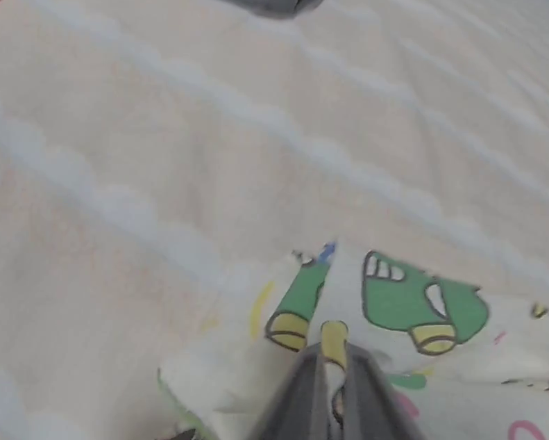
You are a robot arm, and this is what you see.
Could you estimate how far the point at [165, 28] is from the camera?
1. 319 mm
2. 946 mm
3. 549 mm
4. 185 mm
4.
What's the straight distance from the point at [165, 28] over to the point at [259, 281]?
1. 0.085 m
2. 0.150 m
2.
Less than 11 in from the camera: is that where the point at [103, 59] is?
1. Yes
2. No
1.
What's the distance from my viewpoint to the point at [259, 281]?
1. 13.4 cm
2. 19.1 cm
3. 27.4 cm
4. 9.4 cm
1.
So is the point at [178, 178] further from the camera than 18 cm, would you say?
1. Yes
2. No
2.
